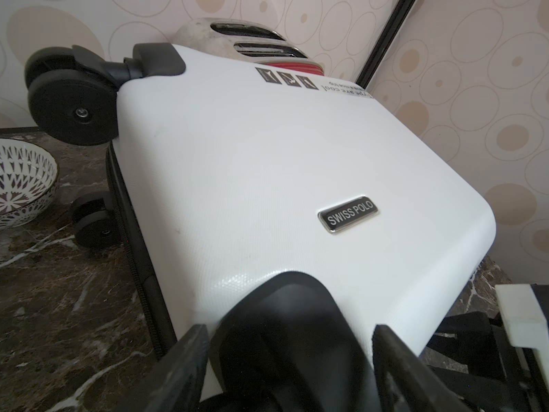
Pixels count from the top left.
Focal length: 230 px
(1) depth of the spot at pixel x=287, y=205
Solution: about 5.5 inches
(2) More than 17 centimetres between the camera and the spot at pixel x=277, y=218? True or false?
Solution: false
